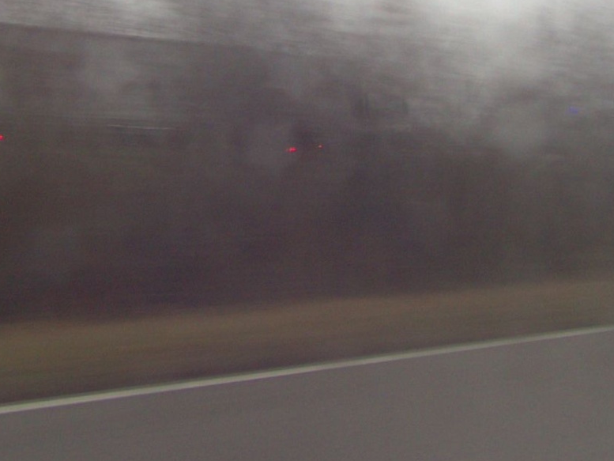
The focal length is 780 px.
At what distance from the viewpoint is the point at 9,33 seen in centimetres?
902

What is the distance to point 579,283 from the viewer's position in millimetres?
10768

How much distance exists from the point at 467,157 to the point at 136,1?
6.46 m

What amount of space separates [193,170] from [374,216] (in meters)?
3.72

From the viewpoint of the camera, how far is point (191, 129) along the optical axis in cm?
1160

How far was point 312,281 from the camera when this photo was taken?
11.2 meters

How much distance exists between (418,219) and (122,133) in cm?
625

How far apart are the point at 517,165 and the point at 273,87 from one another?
5575mm

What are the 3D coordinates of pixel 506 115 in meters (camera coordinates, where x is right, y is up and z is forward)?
(3.54, 1.96, 13.82)

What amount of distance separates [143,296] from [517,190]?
24.2ft

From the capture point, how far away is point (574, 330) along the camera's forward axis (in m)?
7.67

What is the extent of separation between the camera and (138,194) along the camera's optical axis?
34.6 feet

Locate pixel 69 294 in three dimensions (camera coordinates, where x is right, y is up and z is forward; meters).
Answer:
(-2.92, -0.75, 9.58)

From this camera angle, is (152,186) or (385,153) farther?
(385,153)

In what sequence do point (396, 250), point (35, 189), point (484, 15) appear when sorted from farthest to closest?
point (484, 15) → point (396, 250) → point (35, 189)

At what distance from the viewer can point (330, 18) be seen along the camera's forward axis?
1217cm

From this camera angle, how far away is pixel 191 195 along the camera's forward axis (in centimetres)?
1091

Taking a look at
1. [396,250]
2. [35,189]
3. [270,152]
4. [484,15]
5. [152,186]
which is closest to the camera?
[35,189]

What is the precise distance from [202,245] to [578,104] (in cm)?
883

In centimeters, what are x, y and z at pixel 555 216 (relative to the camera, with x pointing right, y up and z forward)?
(469, 27, 1487)

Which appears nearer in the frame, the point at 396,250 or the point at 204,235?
the point at 204,235

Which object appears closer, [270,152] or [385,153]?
[270,152]

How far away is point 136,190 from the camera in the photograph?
10.3 meters
